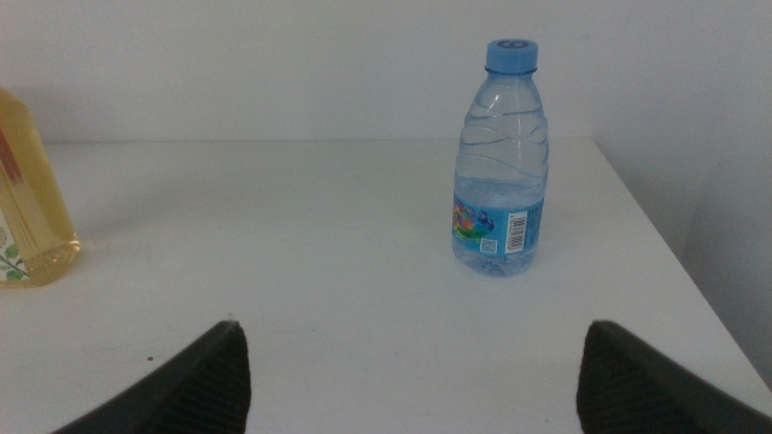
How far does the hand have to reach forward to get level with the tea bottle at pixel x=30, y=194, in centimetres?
27.2

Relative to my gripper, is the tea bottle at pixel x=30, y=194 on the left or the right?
left

